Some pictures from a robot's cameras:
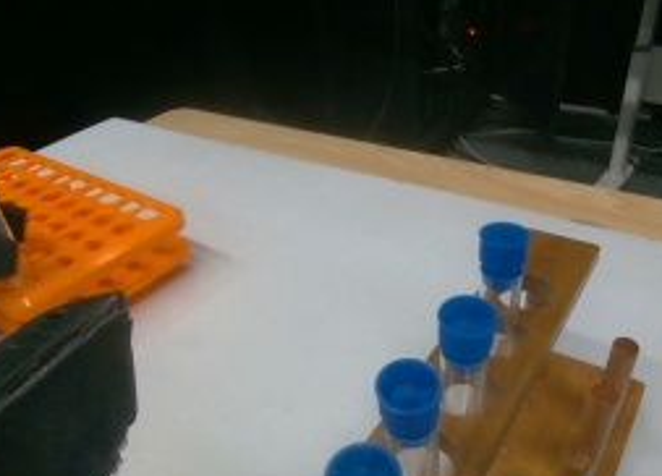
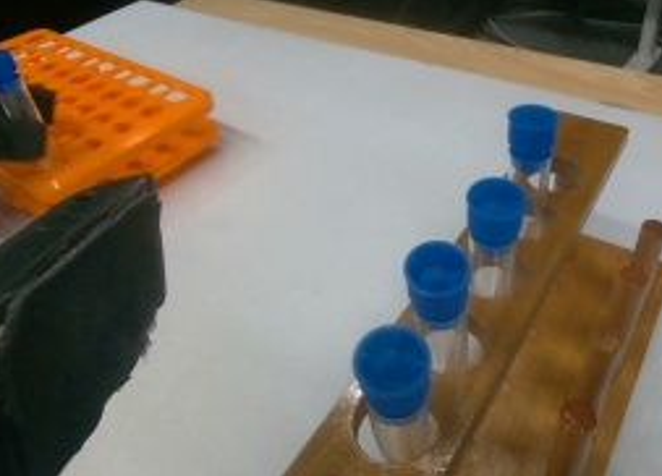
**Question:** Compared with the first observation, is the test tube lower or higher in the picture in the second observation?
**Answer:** higher

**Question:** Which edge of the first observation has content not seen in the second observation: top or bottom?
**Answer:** top

